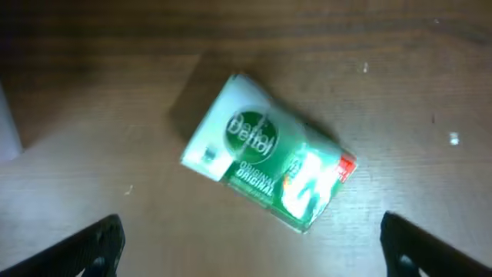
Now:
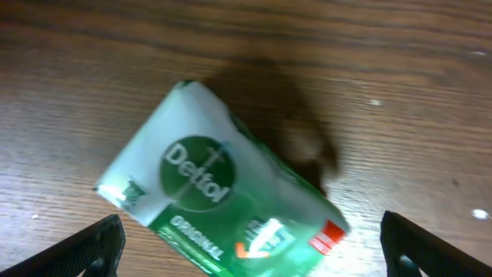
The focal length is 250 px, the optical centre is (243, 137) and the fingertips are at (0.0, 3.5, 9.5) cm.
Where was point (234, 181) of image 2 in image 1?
[276, 138]
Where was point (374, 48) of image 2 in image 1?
[359, 30]
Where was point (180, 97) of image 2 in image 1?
[233, 86]
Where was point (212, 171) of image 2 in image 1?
[260, 134]
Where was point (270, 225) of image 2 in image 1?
[303, 165]
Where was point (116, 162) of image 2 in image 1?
[193, 138]
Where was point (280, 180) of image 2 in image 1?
[307, 133]
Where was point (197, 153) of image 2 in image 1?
[248, 123]
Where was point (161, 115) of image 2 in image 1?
[221, 99]
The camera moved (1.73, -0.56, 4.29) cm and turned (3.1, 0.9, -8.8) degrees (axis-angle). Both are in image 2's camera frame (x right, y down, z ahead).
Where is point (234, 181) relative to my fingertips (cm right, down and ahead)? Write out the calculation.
Match in image 1: (276, 138)
Lens distortion: small
With the camera's turn undone = (276, 138) rotated by (-3.1, -0.9, 8.8) degrees = (271, 156)
Disparity in x = 271 - 234 = 37 px
Pixels from centre = 271 - 243 = 28 px
Depth = (focal length × move right - pixels from centre × move ahead) / disparity = (250 × 1.73 - 28 × 4.29) / 37 = (432.5 - 120.12) / 37 = 312.38 / 37 = 8.4 cm
Right of the camera = (x - centre x) × depth / focal length = (234 - 243) × 8.4 / 250 = -0.3 cm
Down from the camera = (y - centre y) × depth / focal length = (181 - 137) × 8.4 / 250 = 1.5 cm
From the fingertips = (right, down, depth) - fingertips = (-0.3, 1.5, 8.4) - (0.0, 3.5, 9.5) = (-0.3, -2.0, -1.1) cm
If I closed now, would that point be between the fingertips? no
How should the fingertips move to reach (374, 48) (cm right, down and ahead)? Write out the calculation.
Match in image 1: (359, 30)
Lens distortion: small
With the camera's turn undone = (359, 30) rotated by (-3.1, -0.9, 8.8) degrees = (366, 64)
Disparity in y = 64 - 48 = 16 px
Pixels from centre = 64 - 137 = -73 px
Depth = (focal length × move down - pixels from centre × move ahead) / disparity = (250 × (-0.56) - (-73) × 4.29) / 16 = (-140 - (-313.17)) / 16 = 173.17 / 16 = 10.8 cm
Right of the camera = (x - centre x) × depth / focal length = (374 - 243) × 10.8 / 250 = 5.7 cm
Down from the camera = (y - centre y) × depth / focal length = (48 - 137) × 10.8 / 250 = -3.8 cm
From the fingertips = (right, down, depth) - fingertips = (5.7, -3.8, 10.8) - (0.0, 3.5, 9.5) = (5.7, -7.3, 1.3) cm
If I closed now, would that point be between the fingertips? no
